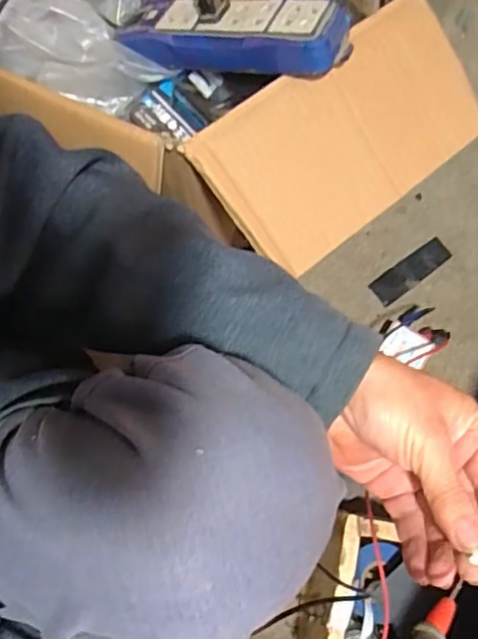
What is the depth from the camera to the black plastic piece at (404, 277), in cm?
74.4
